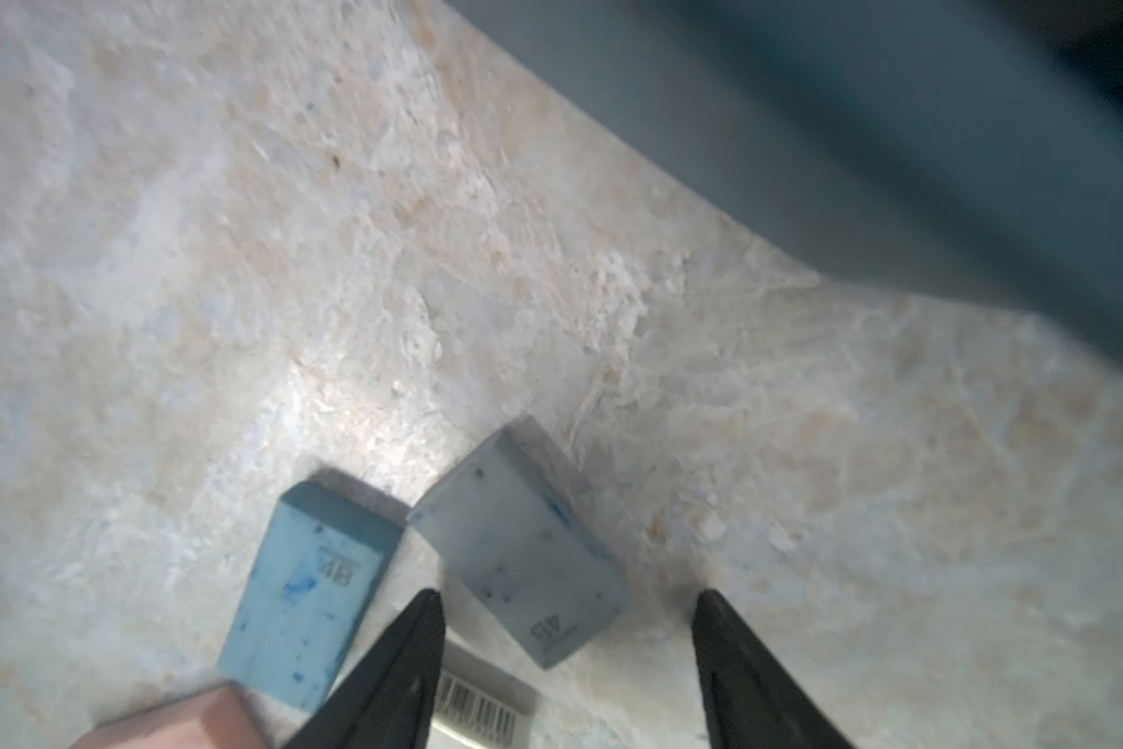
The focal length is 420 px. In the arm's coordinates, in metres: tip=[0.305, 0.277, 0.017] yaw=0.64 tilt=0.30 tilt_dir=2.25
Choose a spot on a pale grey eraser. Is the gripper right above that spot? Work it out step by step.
Pale grey eraser: pixel (525, 557)
Where the gripper would land: (574, 614)
Error right in the picture ≈ -0.010 m
Error up in the picture ≈ 0.017 m
Picture right, in the arm's axes = (cos(yaw), sin(yaw)) = (cos(0.64), sin(0.64)) = (0.802, 0.597)
Picture up, in the arm's axes = (-sin(yaw), cos(yaw)) = (-0.597, 0.802)
Move = error right × picture right + error up × picture up = -0.010 × (0.802, 0.597) + 0.017 × (-0.597, 0.802) = (-0.018, 0.008) m
Goal = tip + move = (0.305, 0.277) + (-0.018, 0.008) = (0.287, 0.285) m
Distance to move = √((-0.018)² + 0.008²) = 0.01970 m
Lined up (within 0.02 m)? 0.01970 < 0.02, so yes
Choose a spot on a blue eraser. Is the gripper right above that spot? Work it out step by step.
Blue eraser: pixel (304, 602)
Where the gripper would land: (574, 614)
Error right in the picture ≈ -0.058 m
Error up in the picture ≈ 0.006 m
Picture right, in the arm's axes = (cos(yaw), sin(yaw)) = (cos(0.64), sin(0.64)) = (0.802, 0.597)
Picture up, in the arm's axes = (-sin(yaw), cos(yaw)) = (-0.597, 0.802)
Move = error right × picture right + error up × picture up = -0.058 × (0.802, 0.597) + 0.006 × (-0.597, 0.802) = (-0.050, -0.030) m
Goal = tip + move = (0.305, 0.277) + (-0.050, -0.030) = (0.255, 0.247) m
Distance to move = √((-0.050)² + (-0.030)²) = 0.058 m
Lined up (within 0.02 m)? 0.058 ≥ 0.02, so no
